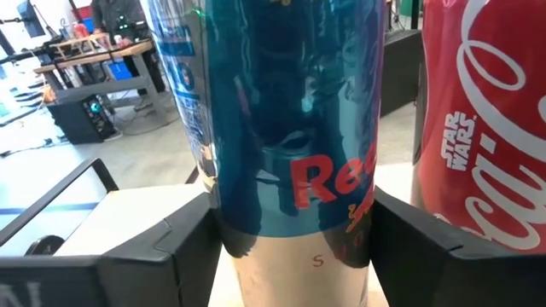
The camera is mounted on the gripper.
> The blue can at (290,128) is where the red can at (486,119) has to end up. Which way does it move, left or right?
left
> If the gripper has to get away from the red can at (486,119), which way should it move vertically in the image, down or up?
down
